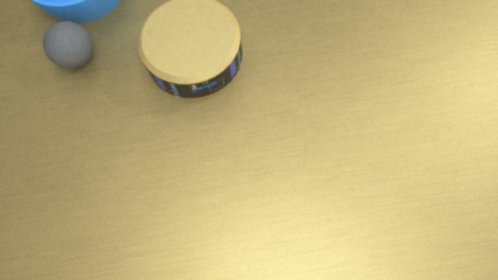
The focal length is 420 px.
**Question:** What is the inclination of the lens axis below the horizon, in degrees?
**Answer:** 69

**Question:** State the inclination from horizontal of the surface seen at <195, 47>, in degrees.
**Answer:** 0

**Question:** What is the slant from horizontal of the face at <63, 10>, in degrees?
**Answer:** 81

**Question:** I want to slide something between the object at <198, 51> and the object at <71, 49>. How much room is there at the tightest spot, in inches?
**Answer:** 1.8

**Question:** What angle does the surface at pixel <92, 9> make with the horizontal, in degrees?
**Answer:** 75

